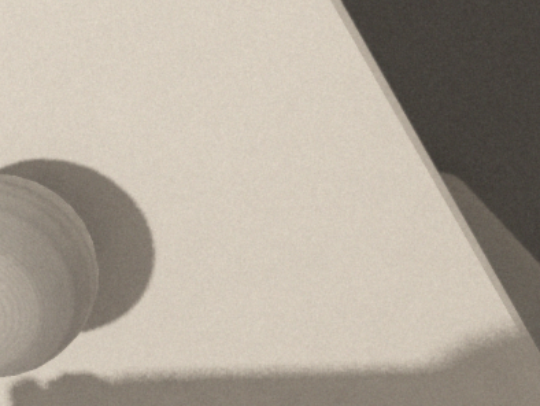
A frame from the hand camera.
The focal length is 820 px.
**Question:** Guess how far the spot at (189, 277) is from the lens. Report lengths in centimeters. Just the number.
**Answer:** 19.8

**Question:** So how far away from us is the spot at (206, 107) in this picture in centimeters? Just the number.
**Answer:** 18.6

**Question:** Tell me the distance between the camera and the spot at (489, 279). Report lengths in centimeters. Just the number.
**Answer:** 20.0

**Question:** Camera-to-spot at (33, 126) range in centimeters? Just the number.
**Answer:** 18.6

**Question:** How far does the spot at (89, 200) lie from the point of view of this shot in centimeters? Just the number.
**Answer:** 19.1

